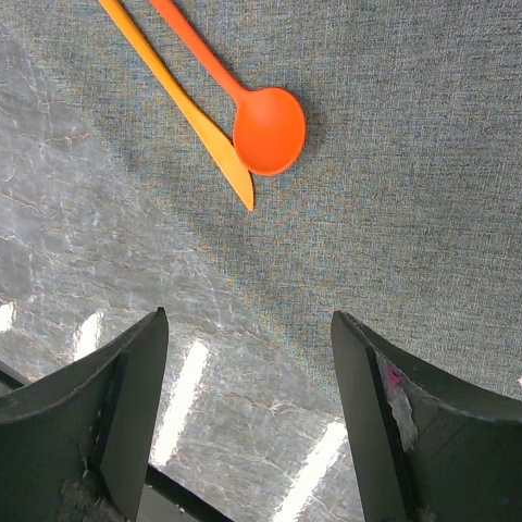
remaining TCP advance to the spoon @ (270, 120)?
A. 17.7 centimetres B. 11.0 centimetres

B. 11.0 centimetres

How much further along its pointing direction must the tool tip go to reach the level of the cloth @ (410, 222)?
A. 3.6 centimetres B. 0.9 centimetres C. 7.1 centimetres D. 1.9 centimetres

C. 7.1 centimetres

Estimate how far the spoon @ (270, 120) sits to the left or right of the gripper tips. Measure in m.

right by 0.010 metres

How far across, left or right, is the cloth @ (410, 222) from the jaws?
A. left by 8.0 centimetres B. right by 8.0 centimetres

B. right by 8.0 centimetres

